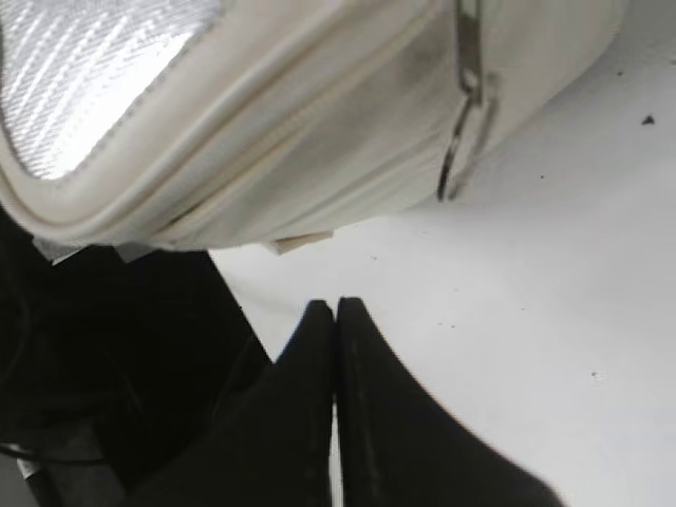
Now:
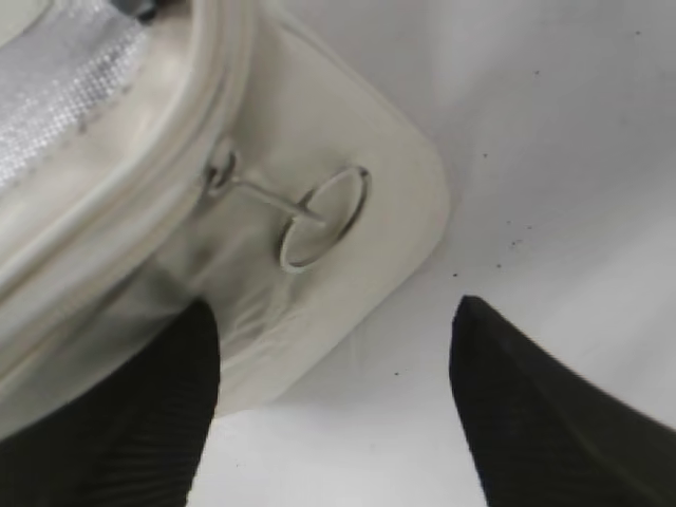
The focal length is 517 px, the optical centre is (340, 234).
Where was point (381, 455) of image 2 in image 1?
[518, 267]
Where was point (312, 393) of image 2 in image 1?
[449, 211]
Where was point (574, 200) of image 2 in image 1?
out of view
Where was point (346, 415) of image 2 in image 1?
[484, 232]
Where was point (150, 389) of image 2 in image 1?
on the gripper
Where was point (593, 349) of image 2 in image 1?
out of view
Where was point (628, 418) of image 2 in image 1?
on the gripper
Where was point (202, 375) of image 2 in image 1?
on the gripper
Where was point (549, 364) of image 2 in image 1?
on the gripper
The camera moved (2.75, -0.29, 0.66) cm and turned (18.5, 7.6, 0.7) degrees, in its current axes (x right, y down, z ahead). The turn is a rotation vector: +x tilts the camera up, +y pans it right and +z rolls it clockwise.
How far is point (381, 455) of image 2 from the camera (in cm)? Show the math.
In image 1: (518, 267)
Lens distortion: small
Without the rotation = (518, 267) rotated by (-18.5, -7.6, -0.7) degrees = (455, 438)
Disparity in x = 455 - 381 = 74 px
Pixels from centre = 455 - 340 = 115 px
Depth = (focal length * move right - pixels from centre * move ahead) / disparity = (517 * 2.75 - 115 * 0.66) / 74 = (1421.75 - 75.9) / 74 = 1345.85 / 74 = 18.2 cm
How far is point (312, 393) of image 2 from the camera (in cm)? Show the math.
In image 1: (449, 211)
Lens distortion: small
Without the rotation = (449, 211) rotated by (-18.5, -7.6, -0.7) degrees = (382, 380)
Disparity in x = 382 - 312 = 70 px
Pixels from centre = 382 - 340 = 42 px
Depth = (focal length * move right - pixels from centre * move ahead) / disparity = (517 * 2.75 - 42 * 0.66) / 70 = (1421.75 - 27.72) / 70 = 1394.03 / 70 = 19.9 cm
